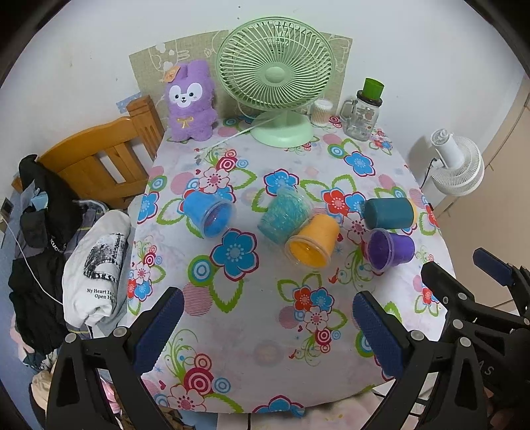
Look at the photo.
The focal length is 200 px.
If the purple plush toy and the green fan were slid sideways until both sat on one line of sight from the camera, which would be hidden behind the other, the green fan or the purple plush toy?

The purple plush toy.

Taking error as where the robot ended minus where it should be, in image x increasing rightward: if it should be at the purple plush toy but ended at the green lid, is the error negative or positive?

Positive.

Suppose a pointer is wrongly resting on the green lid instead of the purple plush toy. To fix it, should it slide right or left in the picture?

Left.

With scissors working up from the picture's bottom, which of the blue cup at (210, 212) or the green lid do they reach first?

The blue cup.

